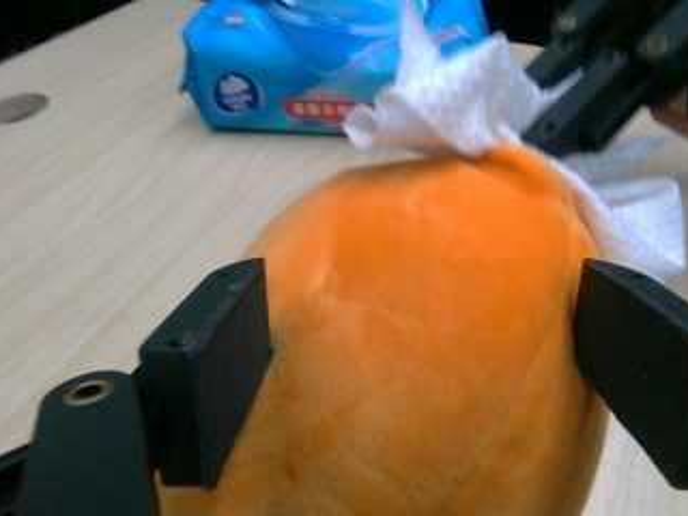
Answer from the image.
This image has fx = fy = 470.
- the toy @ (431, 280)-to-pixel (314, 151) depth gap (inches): 9.1
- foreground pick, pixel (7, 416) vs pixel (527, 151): pixel (527, 151)
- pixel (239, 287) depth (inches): 3.2
